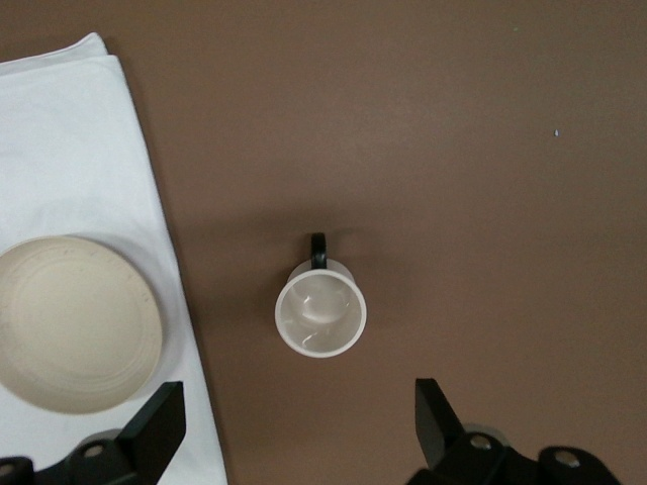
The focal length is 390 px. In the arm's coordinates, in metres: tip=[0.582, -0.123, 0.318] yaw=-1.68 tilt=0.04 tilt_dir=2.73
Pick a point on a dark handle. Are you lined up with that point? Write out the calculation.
Dark handle: pixel (317, 258)
Going straight down, the gripper lands at: (316, 261)
Offset right in the image ≈ 0.002 m
Offset up in the image ≈ 0.003 m
Image right, in the arm's axes = (cos(yaw), sin(yaw)) = (cos(-1.68), sin(-1.68)) = (-0.109, -0.994)
Image up, in the arm's axes = (-sin(yaw), cos(yaw)) = (0.994, -0.109)
Move = offset right × image right + offset up × image up = 0.002 × (-0.109, -0.994) + 0.003 × (0.994, -0.109) = (0.003, -0.002) m
Goal = tip + move = (0.582, -0.123) + (0.003, -0.002) = (0.585, -0.125) m
Length of the move = √(0.003² + (-0.002)²) = 0.004 m
Lined up (within 0.02 m)? 0.004 < 0.02, so yes
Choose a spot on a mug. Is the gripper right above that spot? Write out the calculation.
Mug: pixel (319, 312)
Going straight down, the gripper lands at: (316, 261)
Offset right in the image ≈ 0.001 m
Offset up in the image ≈ -0.078 m
Image right, in the arm's axes = (cos(yaw), sin(yaw)) = (cos(-1.68), sin(-1.68)) = (-0.109, -0.994)
Image up, in the arm's axes = (-sin(yaw), cos(yaw)) = (0.994, -0.109)
Move = offset right × image right + offset up × image up = 0.001 × (-0.109, -0.994) + (-0.078) × (0.994, -0.109) = (-0.078, 0.008) m
Goal = tip + move = (0.582, -0.123) + (-0.078, 0.008) = (0.504, -0.115) m
Length of the move = √((-0.078)² + 0.008²) = 0.078 m
Lined up (within 0.02 m)? 0.078 ≥ 0.02, so no
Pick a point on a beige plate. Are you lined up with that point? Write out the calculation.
Beige plate: pixel (82, 325)
Going straight down, the gripper lands at: (316, 261)
Offset right in the image ≈ -0.296 m
Offset up in the image ≈ -0.088 m
Image right, in the arm's axes = (cos(yaw), sin(yaw)) = (cos(-1.68), sin(-1.68)) = (-0.109, -0.994)
Image up, in the arm's axes = (-sin(yaw), cos(yaw)) = (0.994, -0.109)
Move = offset right × image right + offset up × image up = -0.296 × (-0.109, -0.994) + (-0.088) × (0.994, -0.109) = (-0.055, 0.304) m
Goal = tip + move = (0.582, -0.123) + (-0.055, 0.304) = (0.527, 0.181) m
Length of the move = √((-0.055)² + 0.304²) = 0.309 m
Lined up (within 0.02 m)? 0.309 ≥ 0.02, so no
